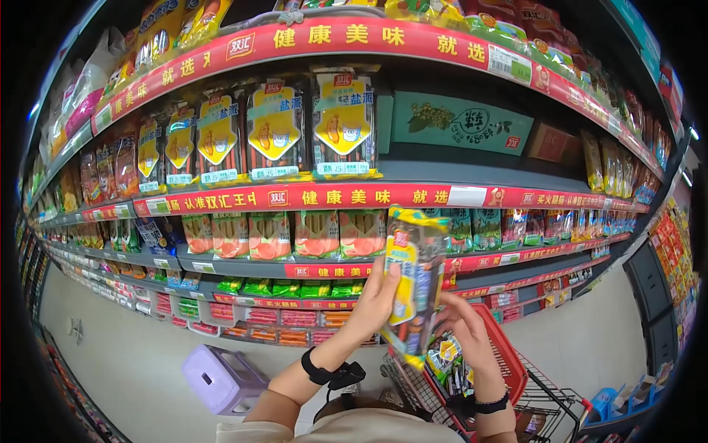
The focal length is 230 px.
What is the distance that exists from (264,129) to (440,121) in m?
0.35

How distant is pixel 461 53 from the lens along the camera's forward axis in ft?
0.65

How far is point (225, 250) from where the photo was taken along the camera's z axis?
0.52 metres

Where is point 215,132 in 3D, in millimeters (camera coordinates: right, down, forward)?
(-256, -156, 314)

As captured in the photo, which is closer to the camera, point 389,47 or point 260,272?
point 389,47

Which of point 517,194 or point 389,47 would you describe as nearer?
point 389,47

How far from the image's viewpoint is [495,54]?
0.633ft

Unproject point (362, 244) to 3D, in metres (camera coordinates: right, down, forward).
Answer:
(0.001, 0.054, 0.542)

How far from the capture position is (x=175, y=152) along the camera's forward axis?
0.32 metres

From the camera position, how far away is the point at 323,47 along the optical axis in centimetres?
19.2

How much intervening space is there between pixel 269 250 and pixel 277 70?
0.40 meters

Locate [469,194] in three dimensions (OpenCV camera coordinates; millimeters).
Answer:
(198, -50, 382)

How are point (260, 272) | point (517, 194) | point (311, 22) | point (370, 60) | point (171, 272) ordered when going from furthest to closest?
point (171, 272) → point (260, 272) → point (517, 194) → point (370, 60) → point (311, 22)

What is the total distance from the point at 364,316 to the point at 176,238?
64.7 cm

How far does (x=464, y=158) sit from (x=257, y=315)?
1022 millimetres

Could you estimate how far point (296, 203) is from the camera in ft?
1.22

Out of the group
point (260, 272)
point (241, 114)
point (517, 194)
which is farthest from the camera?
point (260, 272)

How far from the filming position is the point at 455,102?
39.7cm

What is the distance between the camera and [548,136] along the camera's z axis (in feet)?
1.42

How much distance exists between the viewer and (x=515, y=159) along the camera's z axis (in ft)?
1.61

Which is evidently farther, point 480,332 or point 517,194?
point 517,194

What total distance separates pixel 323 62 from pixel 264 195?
244 millimetres

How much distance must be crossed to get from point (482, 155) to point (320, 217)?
435mm
